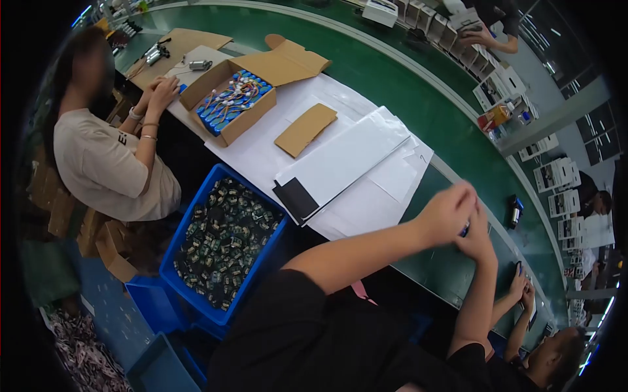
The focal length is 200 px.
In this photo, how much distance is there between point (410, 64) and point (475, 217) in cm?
59.4

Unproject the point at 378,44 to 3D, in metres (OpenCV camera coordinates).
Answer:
(0.213, -0.615, 0.561)

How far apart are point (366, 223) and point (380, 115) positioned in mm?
292

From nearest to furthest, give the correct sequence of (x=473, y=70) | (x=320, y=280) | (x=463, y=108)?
(x=320, y=280) → (x=463, y=108) → (x=473, y=70)

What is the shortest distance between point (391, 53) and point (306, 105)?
0.438 metres

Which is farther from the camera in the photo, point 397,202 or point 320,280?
point 397,202

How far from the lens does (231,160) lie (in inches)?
16.58

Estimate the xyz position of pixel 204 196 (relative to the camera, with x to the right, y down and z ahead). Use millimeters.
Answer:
(-349, -26, 517)

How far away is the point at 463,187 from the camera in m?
0.257

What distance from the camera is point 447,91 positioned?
56.9 cm

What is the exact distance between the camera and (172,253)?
0.469 metres

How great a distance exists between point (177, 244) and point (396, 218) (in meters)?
0.616

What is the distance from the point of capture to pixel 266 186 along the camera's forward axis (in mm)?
421

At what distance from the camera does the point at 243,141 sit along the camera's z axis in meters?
0.434

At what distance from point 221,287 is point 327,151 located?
1.581 ft

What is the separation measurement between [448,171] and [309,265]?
470 mm

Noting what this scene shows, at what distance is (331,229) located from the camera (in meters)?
0.423

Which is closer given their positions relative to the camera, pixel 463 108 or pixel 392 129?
pixel 392 129

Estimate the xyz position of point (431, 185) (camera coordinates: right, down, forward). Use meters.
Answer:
(0.290, -0.053, 0.479)

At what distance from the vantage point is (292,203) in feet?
1.342

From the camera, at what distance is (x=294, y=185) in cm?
41.0

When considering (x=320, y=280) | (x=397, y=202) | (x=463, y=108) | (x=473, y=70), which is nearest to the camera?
(x=320, y=280)

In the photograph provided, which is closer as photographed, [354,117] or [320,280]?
[320,280]
